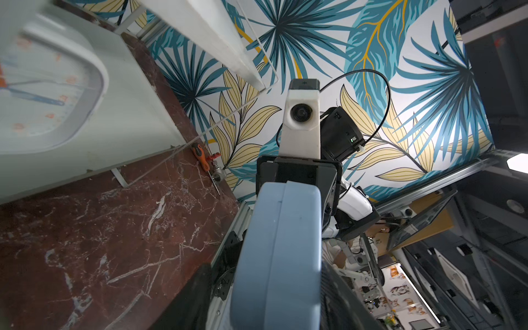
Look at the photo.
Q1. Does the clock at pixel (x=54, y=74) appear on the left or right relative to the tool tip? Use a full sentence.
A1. Measured against the claw, the clock at pixel (x=54, y=74) lies left.

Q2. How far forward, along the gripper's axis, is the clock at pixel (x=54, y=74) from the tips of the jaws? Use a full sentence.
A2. Along the tool axis, the clock at pixel (x=54, y=74) sits beyond the tool tip by 0.068 meters.

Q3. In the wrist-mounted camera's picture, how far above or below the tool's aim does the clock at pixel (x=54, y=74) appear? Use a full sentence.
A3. To line the gripper up with the clock at pixel (x=54, y=74) in its own frame, it must move 0.083 meters up.

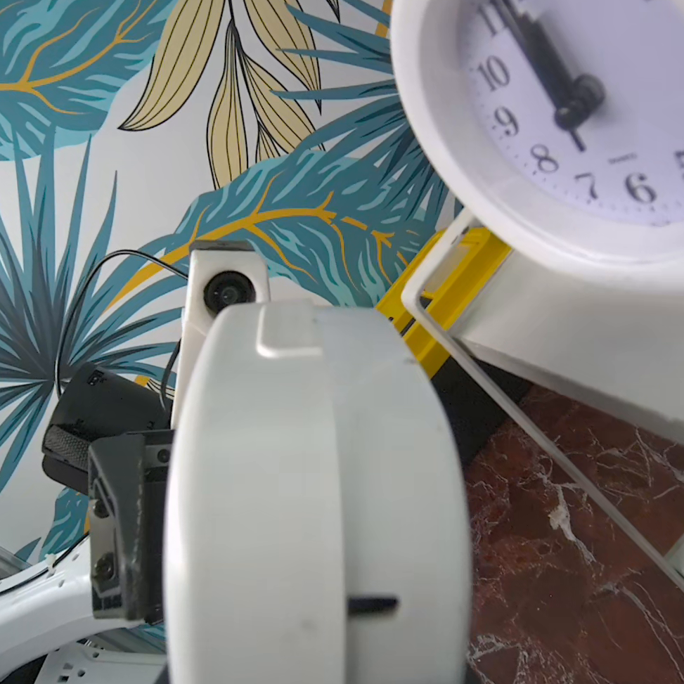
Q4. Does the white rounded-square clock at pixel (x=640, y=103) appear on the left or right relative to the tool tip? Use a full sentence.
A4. Measured against the claw, the white rounded-square clock at pixel (x=640, y=103) lies right.

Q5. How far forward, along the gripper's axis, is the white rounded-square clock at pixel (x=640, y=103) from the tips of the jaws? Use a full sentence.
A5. Along the tool axis, the white rounded-square clock at pixel (x=640, y=103) sits beyond the tool tip by 0.042 meters.

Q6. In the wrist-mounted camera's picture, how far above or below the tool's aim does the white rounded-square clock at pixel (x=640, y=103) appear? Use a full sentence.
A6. To line the gripper up with the white rounded-square clock at pixel (x=640, y=103) in its own frame, it must move 0.090 meters up.

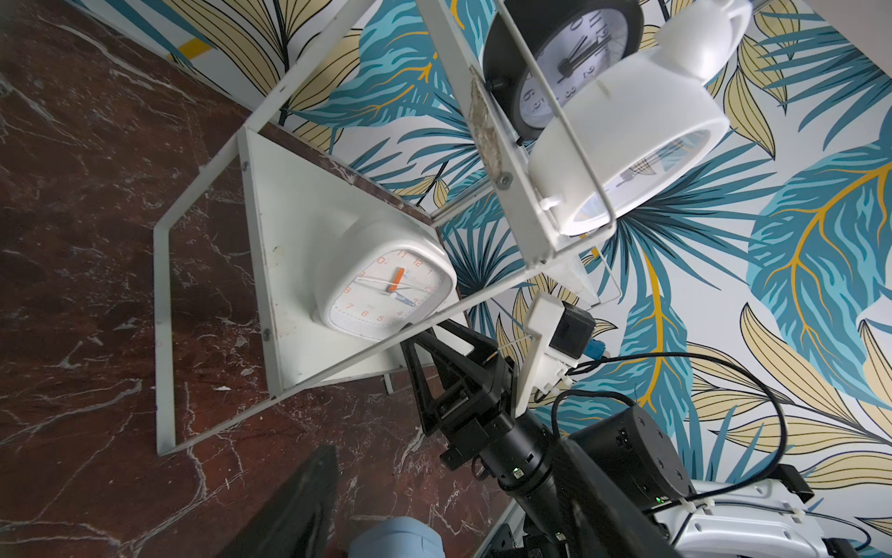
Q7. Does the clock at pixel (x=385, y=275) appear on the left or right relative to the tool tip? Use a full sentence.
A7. Measured against the claw, the clock at pixel (x=385, y=275) lies left.

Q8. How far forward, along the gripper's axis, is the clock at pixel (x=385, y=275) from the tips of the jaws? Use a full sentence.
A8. Along the tool axis, the clock at pixel (x=385, y=275) sits beyond the tool tip by 0.134 meters.

